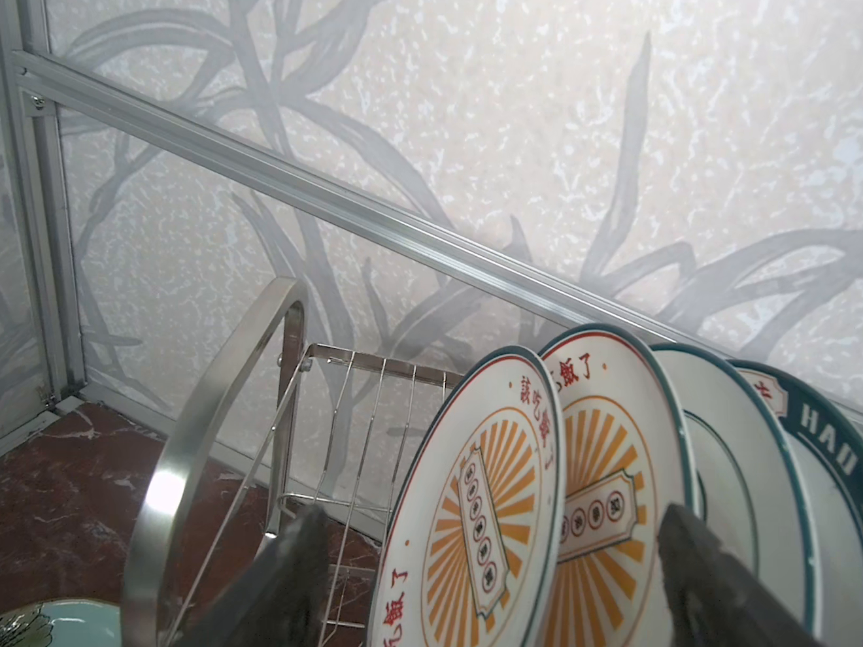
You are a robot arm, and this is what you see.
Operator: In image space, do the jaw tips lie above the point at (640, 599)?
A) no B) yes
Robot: B
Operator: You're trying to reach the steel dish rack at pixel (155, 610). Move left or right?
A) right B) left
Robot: B
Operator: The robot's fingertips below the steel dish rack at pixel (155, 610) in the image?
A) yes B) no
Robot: B
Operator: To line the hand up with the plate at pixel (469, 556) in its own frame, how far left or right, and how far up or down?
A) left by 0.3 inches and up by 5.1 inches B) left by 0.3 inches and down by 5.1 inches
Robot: B
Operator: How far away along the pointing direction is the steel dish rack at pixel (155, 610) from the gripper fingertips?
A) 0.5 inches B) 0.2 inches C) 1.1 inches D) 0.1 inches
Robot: C
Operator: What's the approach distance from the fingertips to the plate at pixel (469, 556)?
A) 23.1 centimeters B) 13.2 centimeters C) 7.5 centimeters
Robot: C
